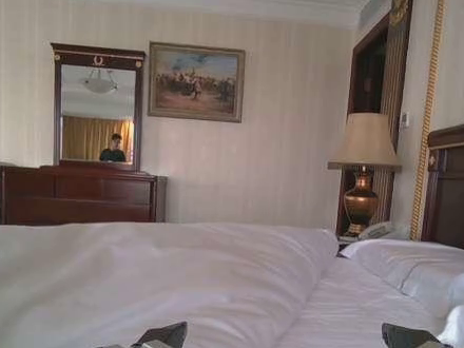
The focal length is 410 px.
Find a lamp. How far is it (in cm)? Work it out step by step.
Location: (367, 148)
Edges: (351, 114), (375, 210)
Size in the image = sqrt((375 - 351)**2 + (210 - 114)**2) = 99 px
True size ~ 59.0 cm
Distance from the camera = focal length * true size / size in the image = 410 * 59.0 / 99 = 244.3 cm
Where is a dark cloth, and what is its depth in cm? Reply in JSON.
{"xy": [116, 154], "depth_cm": 354.0}
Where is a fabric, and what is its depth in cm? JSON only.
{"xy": [442, 275], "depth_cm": 119.0}
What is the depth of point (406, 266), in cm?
137.6
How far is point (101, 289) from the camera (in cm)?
54.2
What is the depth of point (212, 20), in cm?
349.6
